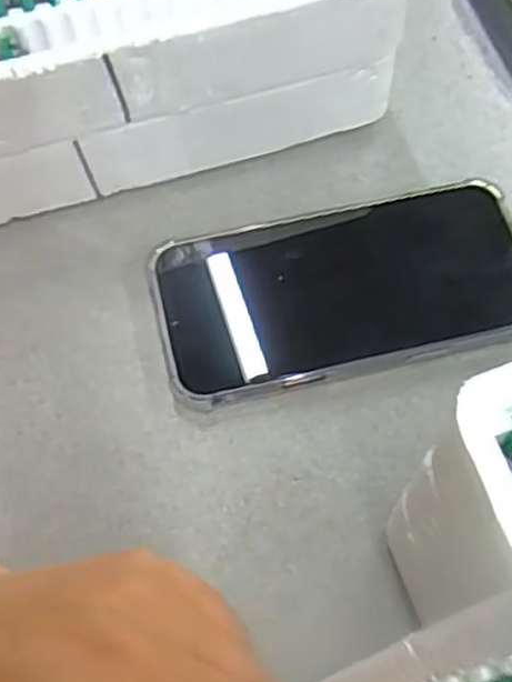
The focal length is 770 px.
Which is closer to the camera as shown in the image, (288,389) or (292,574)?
(292,574)

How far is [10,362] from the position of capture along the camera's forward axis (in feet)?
1.102

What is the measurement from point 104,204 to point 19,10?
85mm

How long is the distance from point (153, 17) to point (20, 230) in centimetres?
11.5

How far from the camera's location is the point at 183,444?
12.53 inches

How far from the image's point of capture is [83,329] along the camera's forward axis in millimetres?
344

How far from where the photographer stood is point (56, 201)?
365 millimetres

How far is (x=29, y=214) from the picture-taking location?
0.365 meters

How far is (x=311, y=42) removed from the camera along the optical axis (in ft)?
1.081

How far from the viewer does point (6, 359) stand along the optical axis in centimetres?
33.6

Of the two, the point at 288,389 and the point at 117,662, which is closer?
the point at 117,662

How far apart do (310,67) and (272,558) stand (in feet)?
0.678

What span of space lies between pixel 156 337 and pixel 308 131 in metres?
0.125

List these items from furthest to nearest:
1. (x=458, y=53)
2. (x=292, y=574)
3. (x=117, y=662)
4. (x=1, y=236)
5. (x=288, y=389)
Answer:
(x=458, y=53), (x=1, y=236), (x=288, y=389), (x=292, y=574), (x=117, y=662)

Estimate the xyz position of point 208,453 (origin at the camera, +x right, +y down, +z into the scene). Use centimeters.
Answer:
(-1.9, 4.7, 31.6)

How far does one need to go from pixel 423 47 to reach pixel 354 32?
0.101 metres

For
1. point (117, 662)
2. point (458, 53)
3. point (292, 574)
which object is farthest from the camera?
point (458, 53)

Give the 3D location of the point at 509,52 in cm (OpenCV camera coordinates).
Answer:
(13.7, -15.3, 42.5)

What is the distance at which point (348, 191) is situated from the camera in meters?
0.376

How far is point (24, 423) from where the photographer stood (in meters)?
0.324

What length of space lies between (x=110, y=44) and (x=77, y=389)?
0.135 m

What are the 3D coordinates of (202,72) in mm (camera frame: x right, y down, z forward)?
(-21, -106, 325)

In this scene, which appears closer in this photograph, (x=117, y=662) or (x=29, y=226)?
(x=117, y=662)
